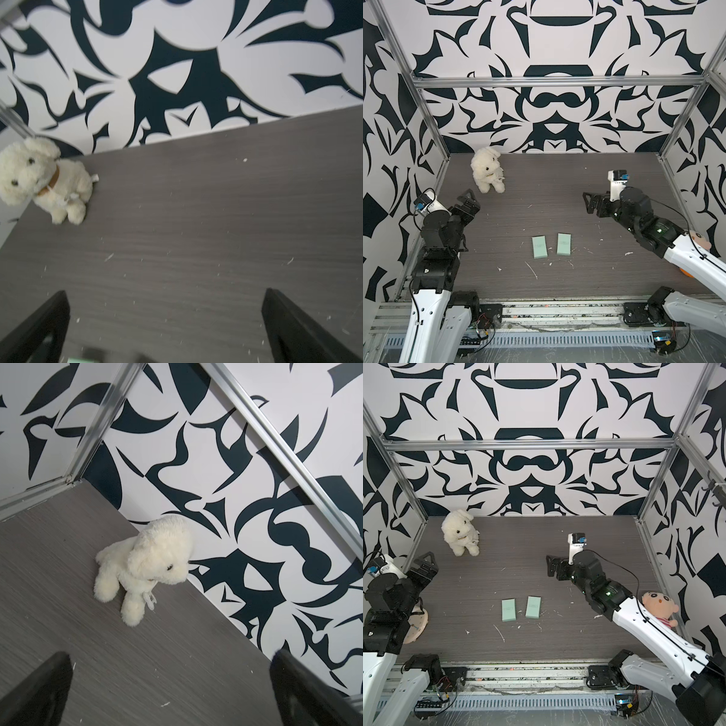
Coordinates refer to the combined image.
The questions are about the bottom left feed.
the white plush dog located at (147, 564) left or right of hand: left
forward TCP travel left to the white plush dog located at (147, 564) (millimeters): 214
